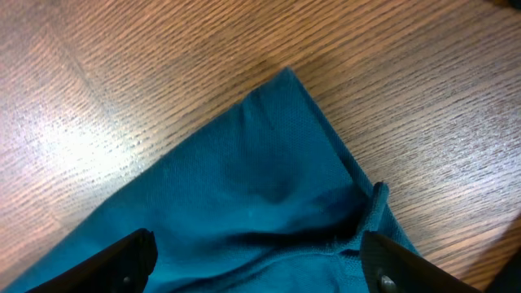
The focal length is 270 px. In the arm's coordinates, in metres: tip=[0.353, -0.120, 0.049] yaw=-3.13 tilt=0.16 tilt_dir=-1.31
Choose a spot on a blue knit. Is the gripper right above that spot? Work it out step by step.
Blue knit: pixel (257, 202)
Spot straight below the gripper: (262, 185)
Error right in the picture ≈ -0.002 m
Error up in the picture ≈ -0.010 m
Picture right, in the arm's axes = (cos(yaw), sin(yaw)) = (cos(-3.13), sin(-3.13)) = (-1.000, -0.012)
Picture up, in the arm's axes = (-sin(yaw), cos(yaw)) = (0.012, -1.000)
Move = error right × picture right + error up × picture up = -0.002 × (-1.000, -0.012) + (-0.010) × (0.012, -1.000) = (0.002, 0.010) m
Goal = tip + move = (0.353, -0.120) + (0.002, 0.010) = (0.355, -0.110) m
Length of the move = √(0.002² + 0.010²) = 0.010 m
Lined up (within 0.02 m)? 0.010 < 0.02, so yes
